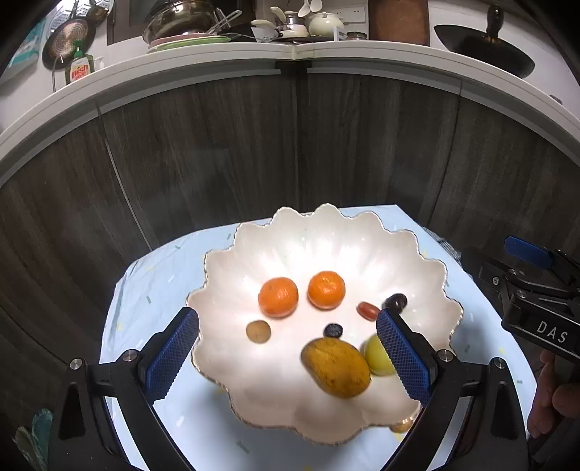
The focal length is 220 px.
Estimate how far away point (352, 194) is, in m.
0.528
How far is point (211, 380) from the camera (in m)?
0.148
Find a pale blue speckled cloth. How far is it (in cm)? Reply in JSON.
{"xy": [160, 283], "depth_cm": 29.7}
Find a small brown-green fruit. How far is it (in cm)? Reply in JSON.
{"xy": [258, 330], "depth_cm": 21.9}
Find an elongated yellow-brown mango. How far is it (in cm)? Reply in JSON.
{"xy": [337, 368], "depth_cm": 17.2}
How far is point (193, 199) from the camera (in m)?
0.425
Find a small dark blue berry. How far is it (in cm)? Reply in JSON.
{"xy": [332, 330], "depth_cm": 22.6}
